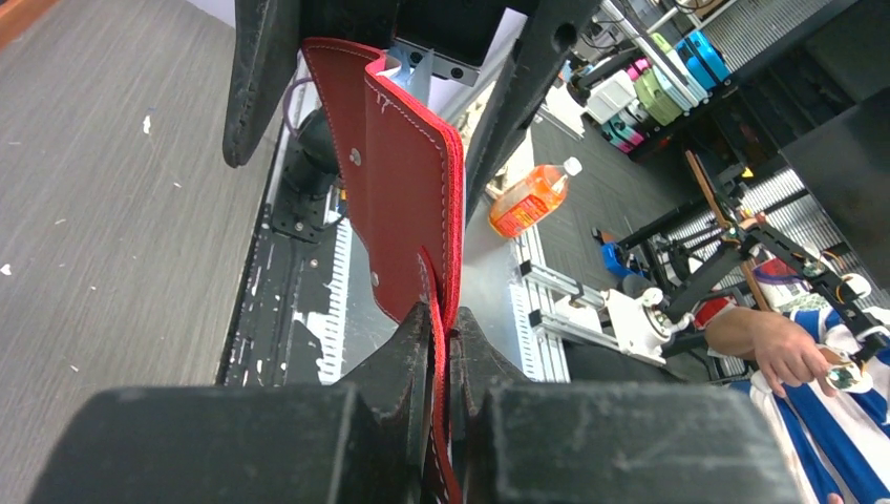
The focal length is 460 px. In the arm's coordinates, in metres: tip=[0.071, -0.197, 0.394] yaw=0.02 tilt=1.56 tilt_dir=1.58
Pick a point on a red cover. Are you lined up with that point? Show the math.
Red cover: at (397, 144)
Spot straight below the gripper: (169, 498)
Offset right in the image ≈ -0.036 m (measured parallel to the ground, though from here the point appears right of the landing spot)
Offset up in the image ≈ 0.026 m
Image right, in the arm's axes = (cos(yaw), sin(yaw)) = (cos(0.02), sin(0.02)) = (1.000, 0.020)
Image up, in the arm's axes = (-sin(yaw), cos(yaw)) = (-0.020, 1.000)
Move = offset right × image right + offset up × image up = -0.036 × (1.000, 0.020) + 0.026 × (-0.020, 1.000) = (-0.037, 0.025) m
Target = tip + move = (0.071, -0.197) + (-0.037, 0.025) = (0.034, -0.172) m
Distance to move = √((-0.037)² + 0.025²) = 0.045 m
Lined up (within 0.02 m)? 0.045 ≥ 0.02, so no
